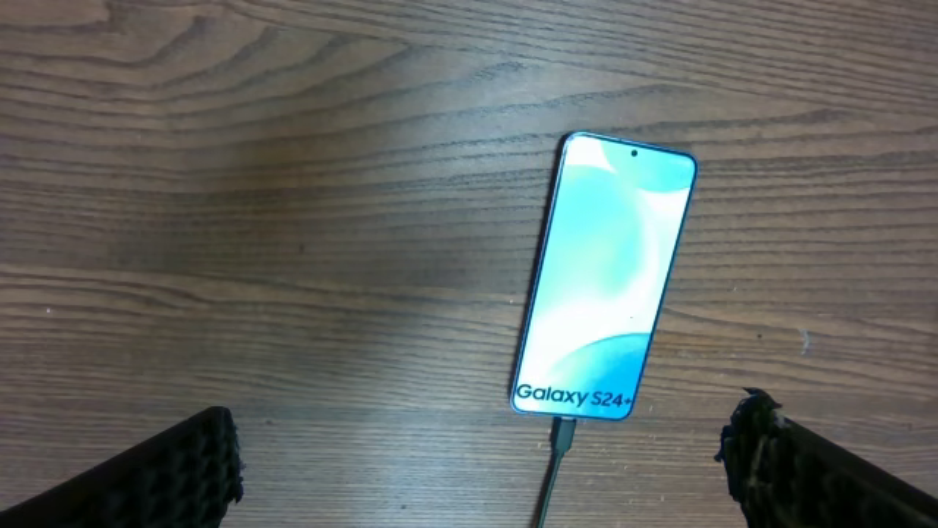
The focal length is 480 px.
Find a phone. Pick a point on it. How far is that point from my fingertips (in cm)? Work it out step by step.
Where the fingertips would meet: at (465, 434), depth ~ 9.5 cm
Phone: at (623, 181), depth ~ 24.7 cm
Ahead = object depth - fingertip depth = 24.7 - 9.5 = 15.2 cm
Right of the fingertips ~ 8.0 cm
Down from the fingertips ~ -7.7 cm
Distance = sqrt(ahead**2 + right**2 + down**2) = sqrt(15.2**2 + 8.0**2 + (-7.7)**2) = 18.8 cm
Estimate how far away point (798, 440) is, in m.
0.076
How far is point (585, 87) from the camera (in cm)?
24.1
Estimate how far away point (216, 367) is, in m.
0.252
